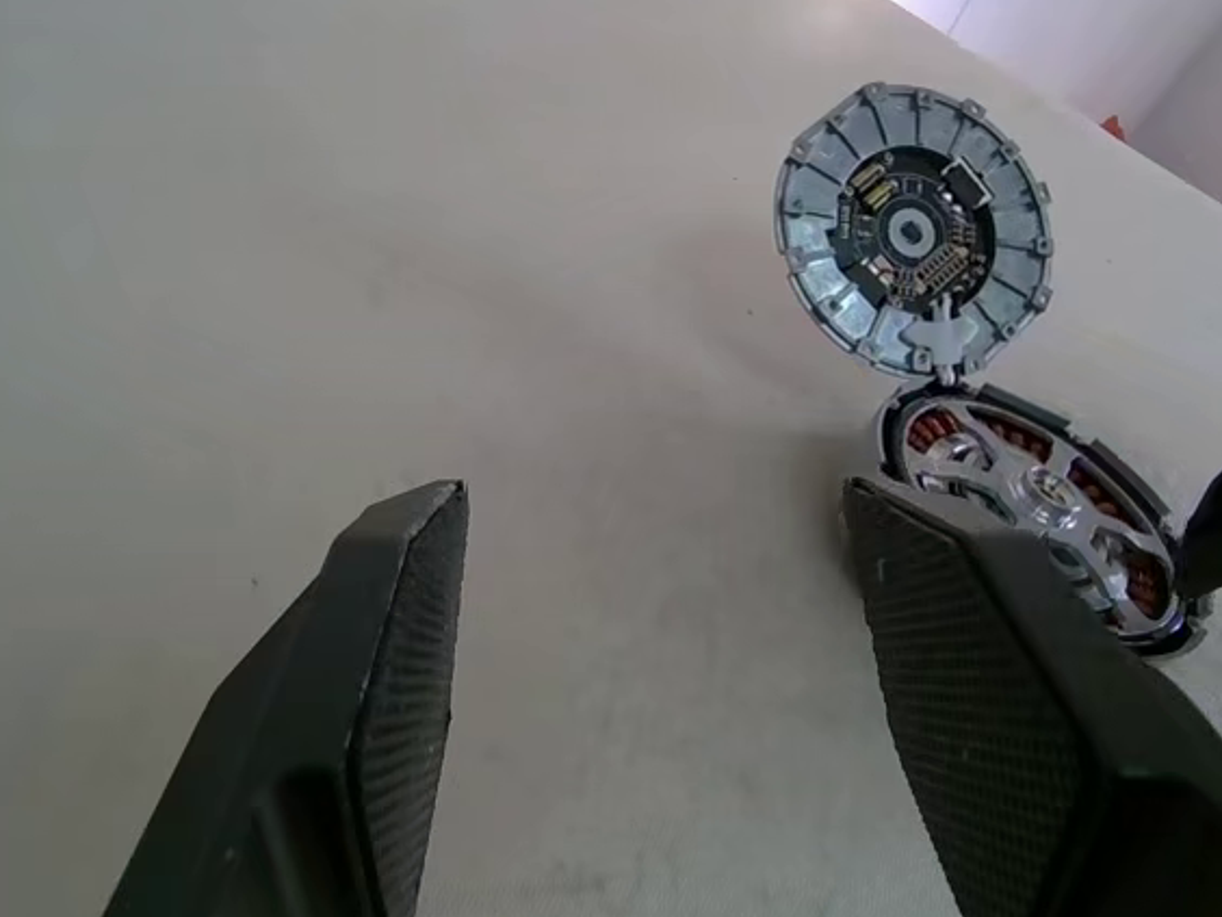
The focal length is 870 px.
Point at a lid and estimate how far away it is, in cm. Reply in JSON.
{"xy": [913, 228], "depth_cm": 23.3}
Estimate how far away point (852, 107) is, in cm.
23.0
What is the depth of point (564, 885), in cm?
14.0
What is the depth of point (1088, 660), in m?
0.07
